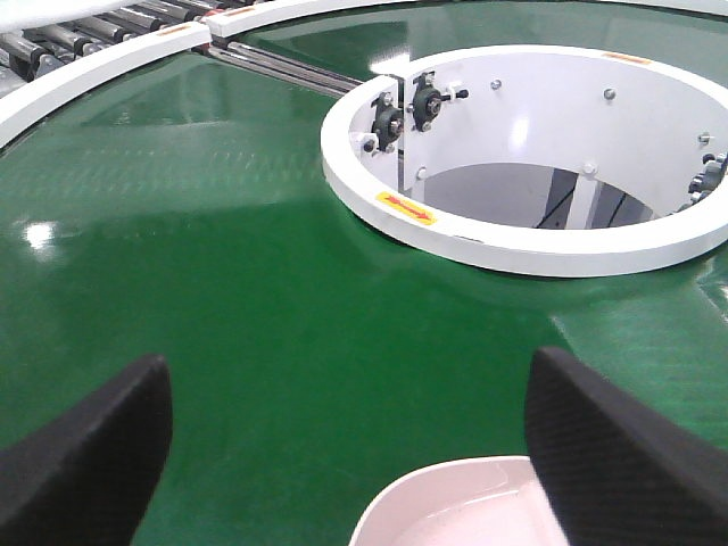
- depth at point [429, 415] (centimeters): 45.3
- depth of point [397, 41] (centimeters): 122.7
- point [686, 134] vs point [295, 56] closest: point [686, 134]
